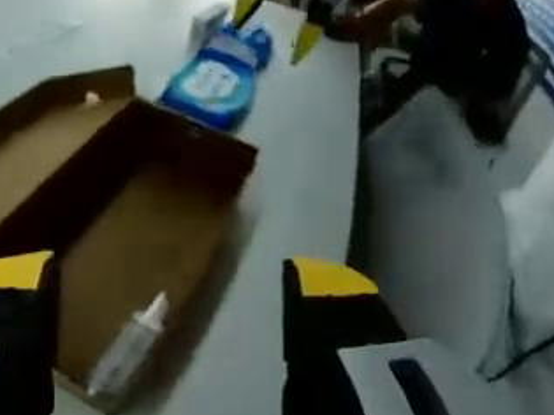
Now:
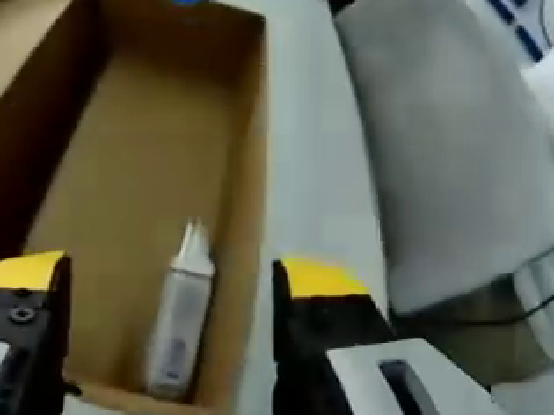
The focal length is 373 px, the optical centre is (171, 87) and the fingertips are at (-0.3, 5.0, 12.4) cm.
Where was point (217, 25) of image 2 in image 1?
[220, 154]
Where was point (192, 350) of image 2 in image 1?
[125, 375]
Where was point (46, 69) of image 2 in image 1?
[84, 168]
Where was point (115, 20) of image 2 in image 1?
[146, 136]
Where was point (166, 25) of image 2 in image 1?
[182, 148]
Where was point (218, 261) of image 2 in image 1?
[169, 325]
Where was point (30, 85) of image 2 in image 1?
[69, 177]
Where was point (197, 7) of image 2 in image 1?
[205, 139]
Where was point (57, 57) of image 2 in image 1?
[94, 160]
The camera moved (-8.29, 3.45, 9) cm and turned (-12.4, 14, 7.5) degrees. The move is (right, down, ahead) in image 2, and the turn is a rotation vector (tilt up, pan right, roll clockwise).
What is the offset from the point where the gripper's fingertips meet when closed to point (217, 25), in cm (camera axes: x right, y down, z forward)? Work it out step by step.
Match in image 1: (220, 154)
Lens distortion: small
Without the rotation = (220, 154) rotated by (12.4, -14, -7.5) degrees = (131, 71)
Shift in x = 131 - 217 = -86 px
Pixels from centre = 131 - 171 = -40 px
Depth = (focal length * move right - pixels from centre * move ahead) / shift = (373 * (-8.29) - (-40) * 9) / (-86) = (-3092.17 - (-360)) / (-86) = -2732.17 / (-86) = 31.8 cm
Right of the camera = (x - centre x) * depth / focal length = (217 - 171) * 31.8 / 373 = 3.9 cm
Down from the camera = (y - centre y) * depth / focal length = (25 - 87) * 31.8 / 373 = -5.3 cm
Offset = (right, down, depth) - fingertips = (3.9, -5.3, 31.8) - (-0.3, 5.0, 12.4) = (4.2, -10.3, 19.4) cm
Would the fingertips close on that exact spot? no
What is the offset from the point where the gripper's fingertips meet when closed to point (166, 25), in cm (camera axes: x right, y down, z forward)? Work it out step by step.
Match in image 1: (182, 148)
Lens distortion: small
Without the rotation = (182, 148) rotated by (12.4, -14, -7.5) degrees = (93, 71)
Shift in x = 93 - 166 = -73 px
Pixels from centre = 93 - 171 = -78 px
Depth = (focal length * move right - pixels from centre * move ahead) / shift = (373 * (-8.29) - (-78) * 9) / (-73) = (-3092.17 - (-702)) / (-73) = -2390.17 / (-73) = 32.7 cm
Right of the camera = (x - centre x) * depth / focal length = (166 - 171) * 32.7 / 373 = -0.4 cm
Down from the camera = (y - centre y) * depth / focal length = (25 - 87) * 32.7 / 373 = -5.4 cm
Offset = (right, down, depth) - fingertips = (-0.4, -5.4, 32.7) - (-0.3, 5.0, 12.4) = (-0.1, -10.4, 20.3) cm
Would the fingertips close on that exact spot? no
